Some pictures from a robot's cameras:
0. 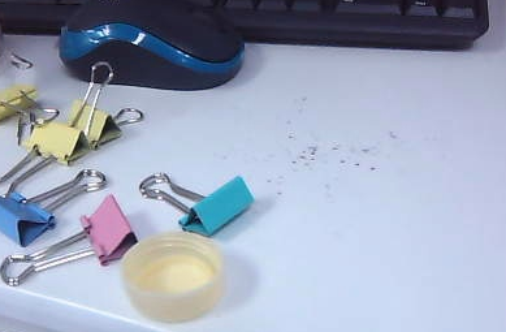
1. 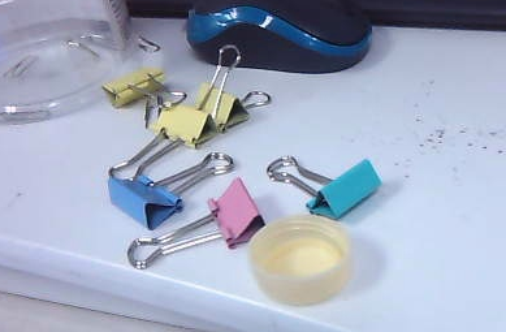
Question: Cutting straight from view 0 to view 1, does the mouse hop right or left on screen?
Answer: right

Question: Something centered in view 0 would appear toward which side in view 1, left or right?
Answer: right

